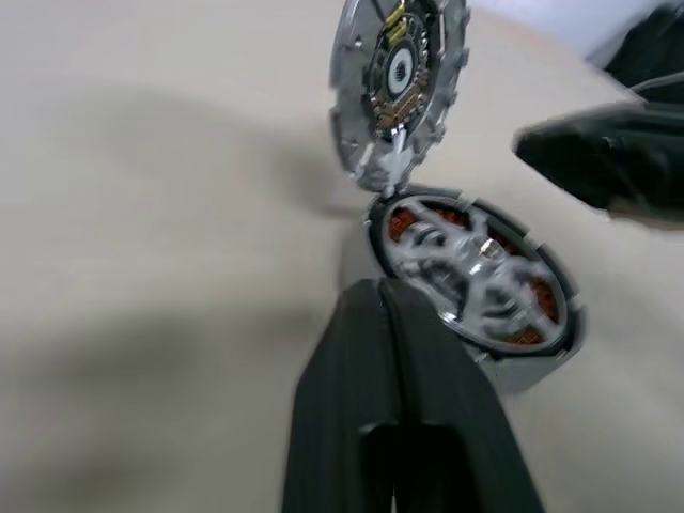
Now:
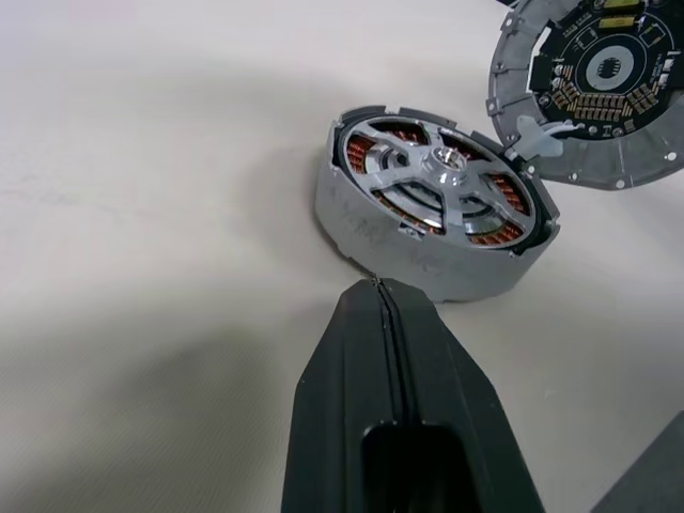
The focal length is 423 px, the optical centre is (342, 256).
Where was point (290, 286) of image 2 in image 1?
hidden
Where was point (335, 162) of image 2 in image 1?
moved
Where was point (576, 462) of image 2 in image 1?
out of view
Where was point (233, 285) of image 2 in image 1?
hidden
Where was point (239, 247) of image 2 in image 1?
hidden
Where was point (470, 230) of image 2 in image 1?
moved
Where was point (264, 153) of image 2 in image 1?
hidden
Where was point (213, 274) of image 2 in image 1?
hidden
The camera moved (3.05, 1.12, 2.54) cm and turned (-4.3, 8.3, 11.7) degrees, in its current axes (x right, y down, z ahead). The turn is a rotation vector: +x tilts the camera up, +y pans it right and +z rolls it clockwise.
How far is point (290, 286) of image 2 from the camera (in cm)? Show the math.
Match in image 1: hidden, so can't triangulate
Depth by eye ≈ 13.2 cm
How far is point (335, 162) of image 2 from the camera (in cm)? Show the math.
Match in image 1: it moved, so can't triangulate
Depth by eye ≈ 14.5 cm
